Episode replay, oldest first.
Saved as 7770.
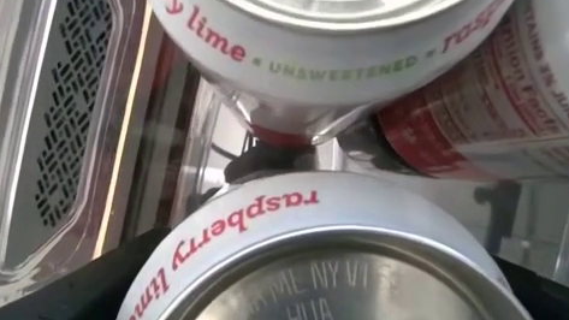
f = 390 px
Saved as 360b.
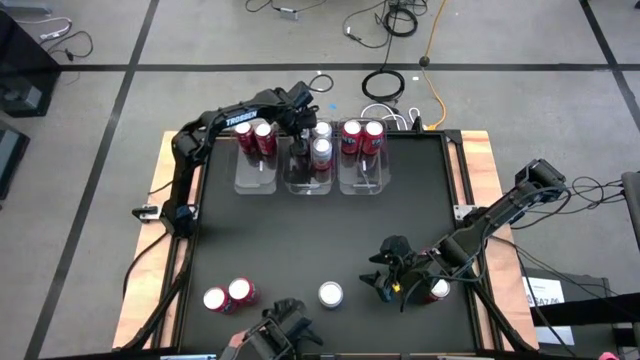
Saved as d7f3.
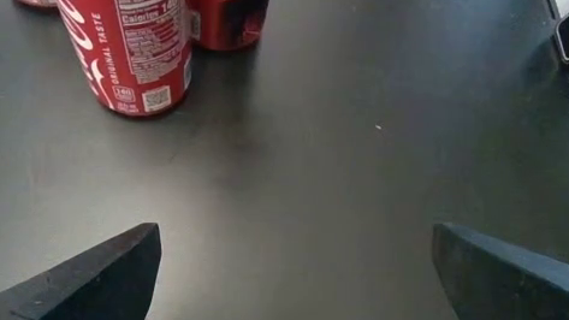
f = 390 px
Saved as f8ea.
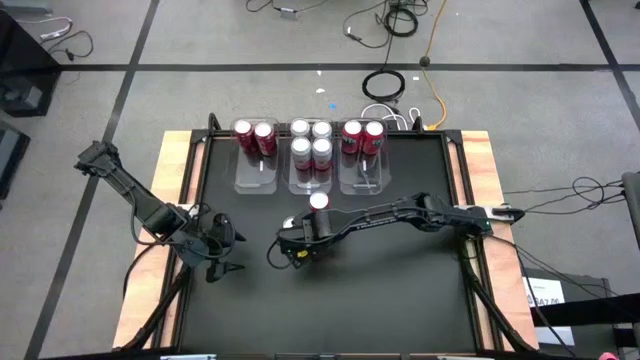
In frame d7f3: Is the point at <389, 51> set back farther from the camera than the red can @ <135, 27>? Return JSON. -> {"result": true}
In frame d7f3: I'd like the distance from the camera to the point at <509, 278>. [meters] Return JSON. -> {"result_m": 0.078}
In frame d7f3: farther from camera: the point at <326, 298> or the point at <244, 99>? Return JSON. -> {"result": "point at <244, 99>"}
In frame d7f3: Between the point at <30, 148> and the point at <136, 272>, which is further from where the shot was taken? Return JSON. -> {"result": "point at <30, 148>"}
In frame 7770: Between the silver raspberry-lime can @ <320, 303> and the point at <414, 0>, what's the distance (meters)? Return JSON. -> {"result_m": 0.039}
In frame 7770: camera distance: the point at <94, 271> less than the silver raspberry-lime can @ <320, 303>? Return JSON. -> {"result": false}
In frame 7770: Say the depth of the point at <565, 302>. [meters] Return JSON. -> {"result_m": 0.063}
